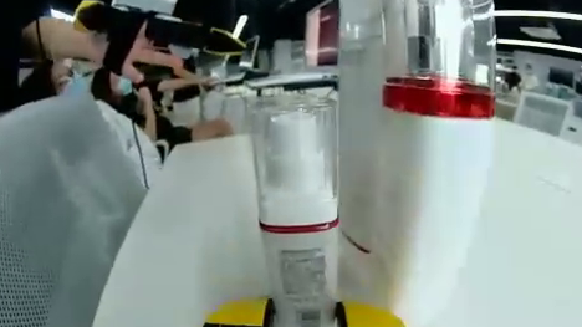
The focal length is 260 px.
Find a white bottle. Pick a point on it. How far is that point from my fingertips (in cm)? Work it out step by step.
Where the fingertips would meet: at (329, 286), depth ≈ 12.8 cm
White bottle: at (294, 129), depth ≈ 7.5 cm
Forward = object depth - fingertip depth = 7.5 - 12.8 = -5.3 cm
Right of the fingertips ≈ -1.5 cm
Down from the fingertips ≈ -7.0 cm
Straight-line distance = √(forward² + right² + down²) = √((-5.3)² + (-1.5)² + (-7.0)²) = 8.9 cm
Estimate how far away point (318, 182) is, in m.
0.08
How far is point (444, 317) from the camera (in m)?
0.13
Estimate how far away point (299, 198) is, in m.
0.08
